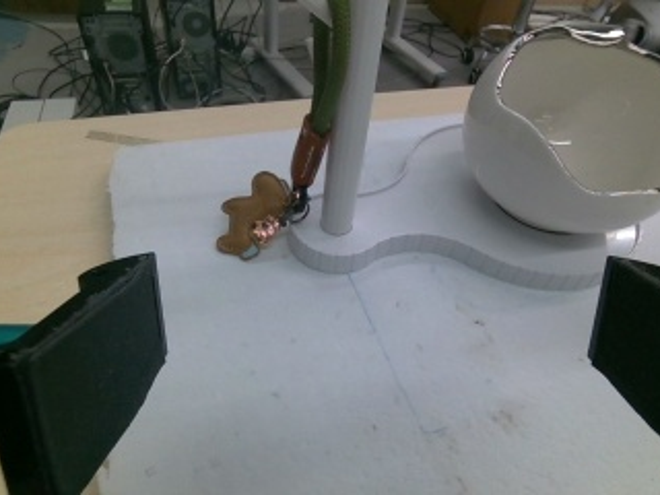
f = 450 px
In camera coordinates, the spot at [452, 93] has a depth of 19 in.
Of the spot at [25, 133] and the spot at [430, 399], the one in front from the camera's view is the spot at [430, 399].
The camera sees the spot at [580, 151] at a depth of 12 in.
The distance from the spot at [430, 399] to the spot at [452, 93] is 14 in.
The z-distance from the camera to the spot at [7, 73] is 64 in.
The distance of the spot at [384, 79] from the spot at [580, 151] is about 67 in.
